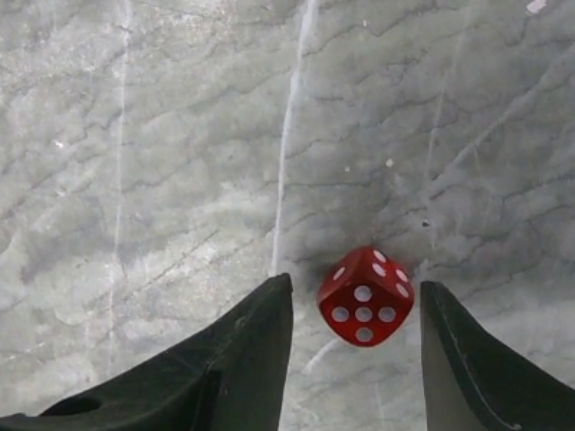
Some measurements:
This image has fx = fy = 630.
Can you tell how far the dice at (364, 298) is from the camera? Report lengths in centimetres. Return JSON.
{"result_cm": 14.6}
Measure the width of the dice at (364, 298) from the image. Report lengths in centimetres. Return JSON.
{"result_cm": 2.2}
